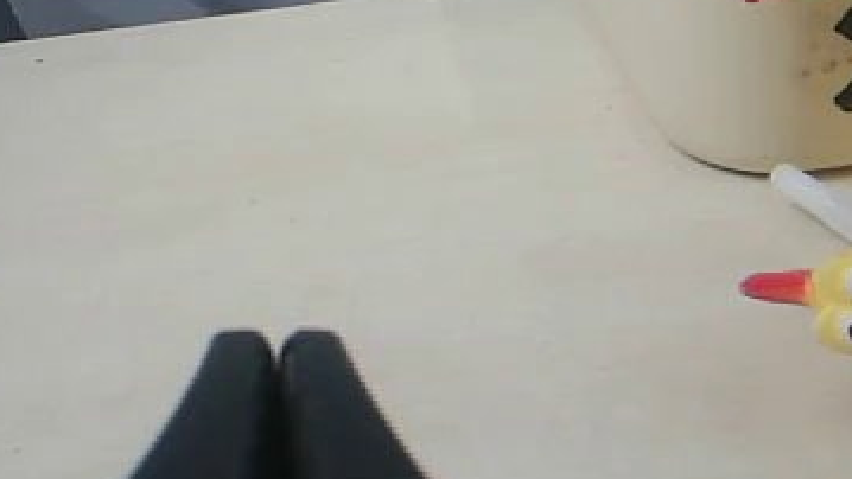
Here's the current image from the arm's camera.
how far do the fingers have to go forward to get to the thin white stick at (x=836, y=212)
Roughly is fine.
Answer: 299 millimetres.
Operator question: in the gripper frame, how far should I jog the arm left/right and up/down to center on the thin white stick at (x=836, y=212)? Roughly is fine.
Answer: Right 212 millimetres, down 122 millimetres.
